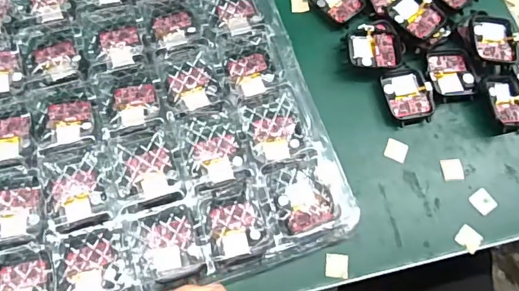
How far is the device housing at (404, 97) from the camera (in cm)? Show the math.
Opposite edges: (407, 69), (407, 124)
True size ≈ 4.4 cm
Size in the image = 124 - 69 = 55 px
Focal length ≈ 470 px
Depth = focal length * true size / size in the image = 470 * 4.4 / 55 = 37.6 cm
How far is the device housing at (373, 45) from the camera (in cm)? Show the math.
Opposite edges: (346, 45), (401, 45)
True size ≈ 4.5 cm
Size in the image = 401 - 346 = 55 px
Depth = focal length * true size / size in the image = 470 * 4.5 / 55 = 38.5 cm
